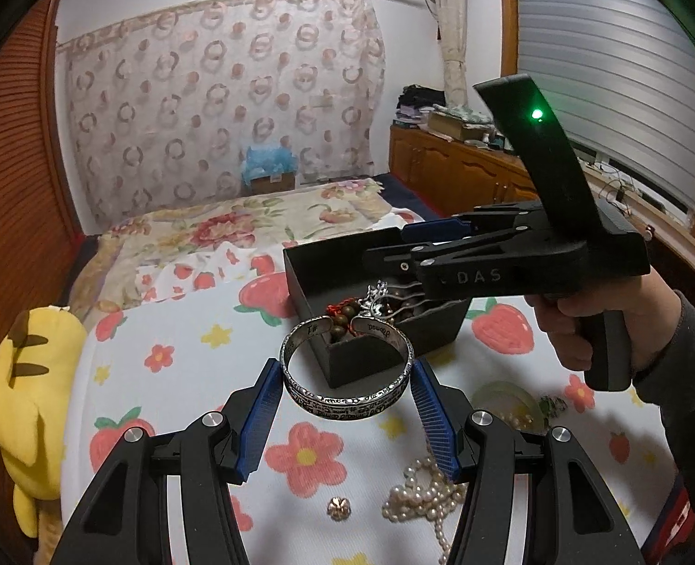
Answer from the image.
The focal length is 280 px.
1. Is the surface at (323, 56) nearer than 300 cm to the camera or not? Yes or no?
Yes
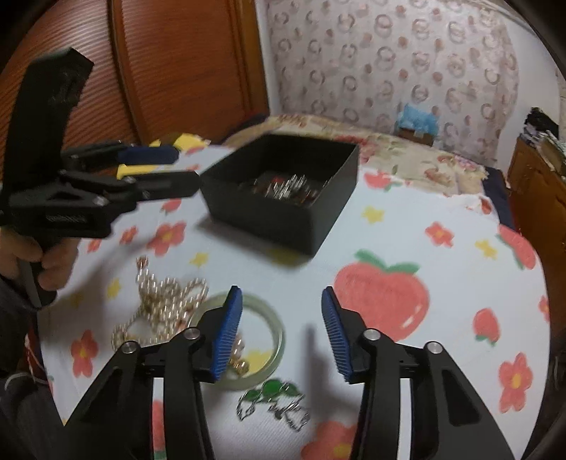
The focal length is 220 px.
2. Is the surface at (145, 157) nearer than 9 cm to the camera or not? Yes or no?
No
